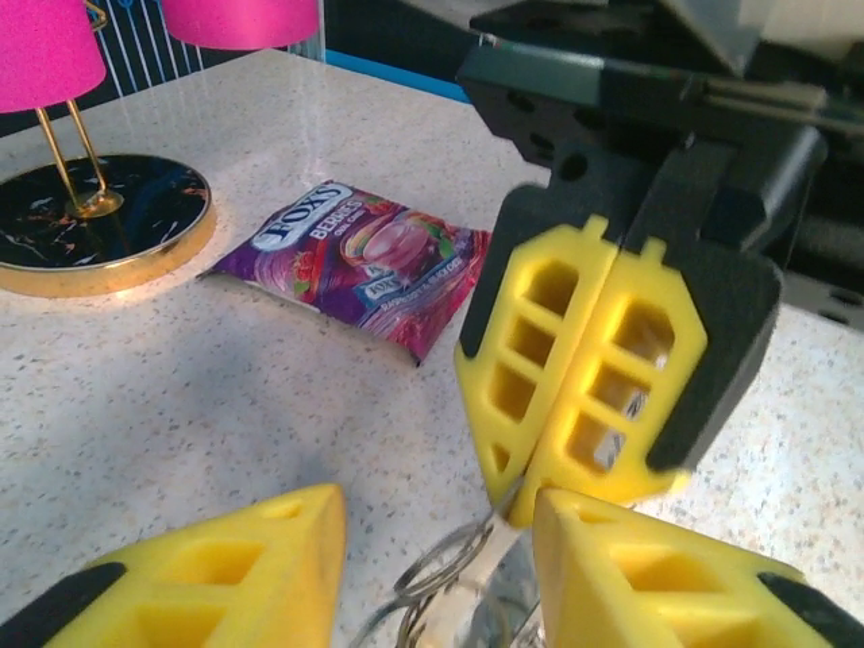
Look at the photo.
**How far away is the purple candy packet from the hand's fingertips? No need to be exact. Tell me briefly.**
The gap between the jaw tips and the purple candy packet is about 10 inches.

